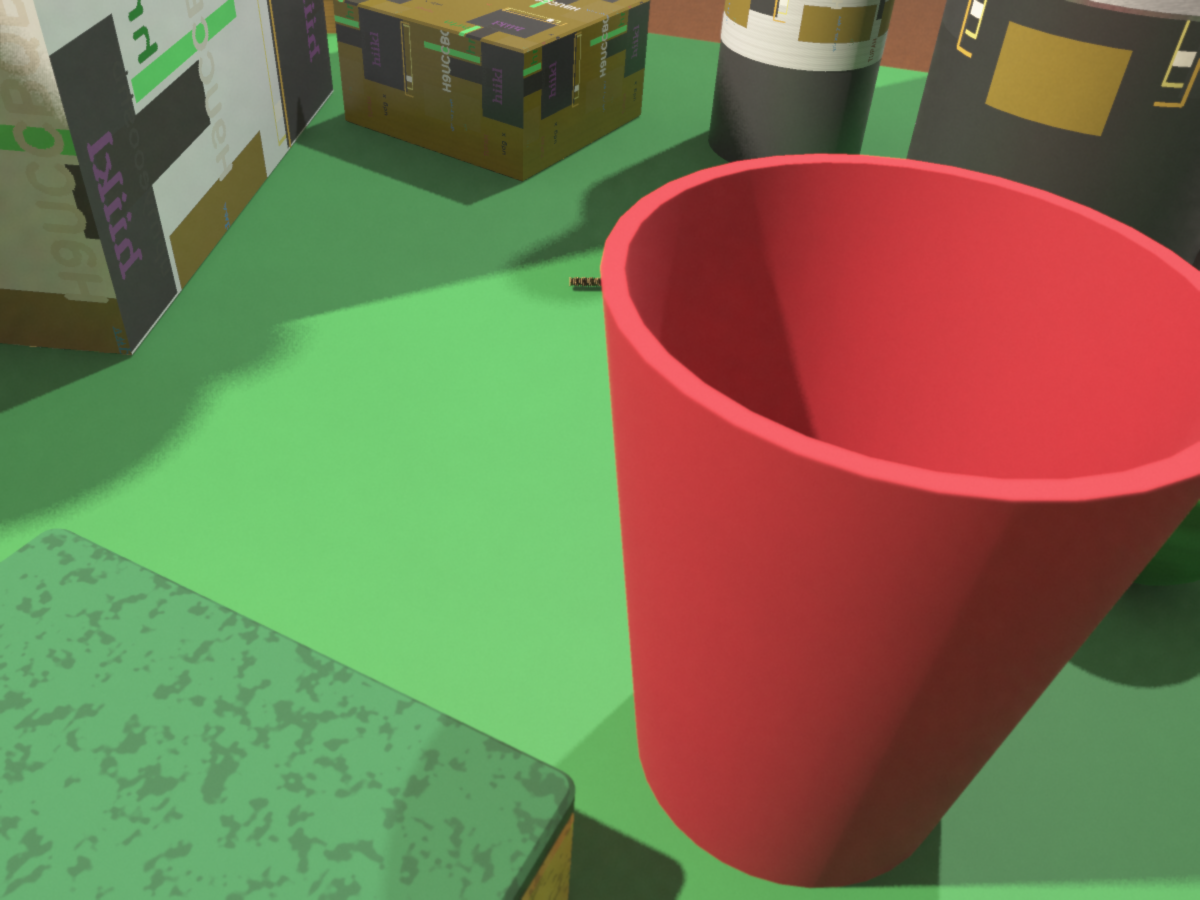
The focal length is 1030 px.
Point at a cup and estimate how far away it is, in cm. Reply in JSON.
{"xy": [846, 570], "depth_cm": 11.0}
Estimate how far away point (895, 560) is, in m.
0.107
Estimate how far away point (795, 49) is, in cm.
35.6
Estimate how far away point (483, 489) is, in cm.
24.0
